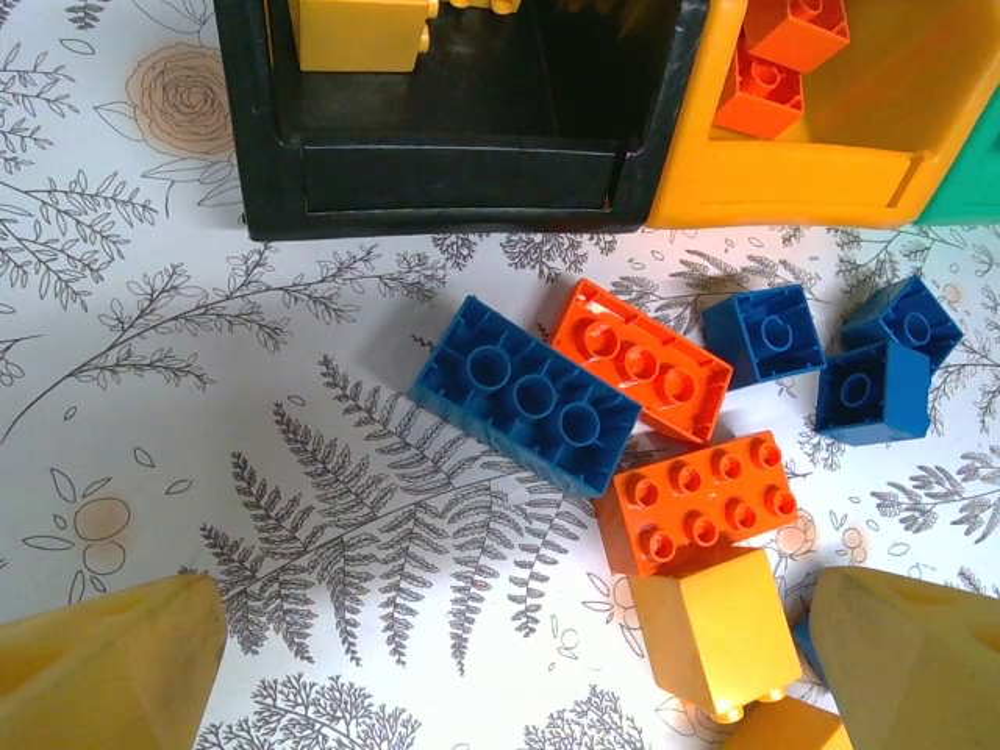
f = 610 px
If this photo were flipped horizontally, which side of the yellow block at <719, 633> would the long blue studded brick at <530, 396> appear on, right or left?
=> right
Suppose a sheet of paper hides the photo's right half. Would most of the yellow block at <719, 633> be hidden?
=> yes
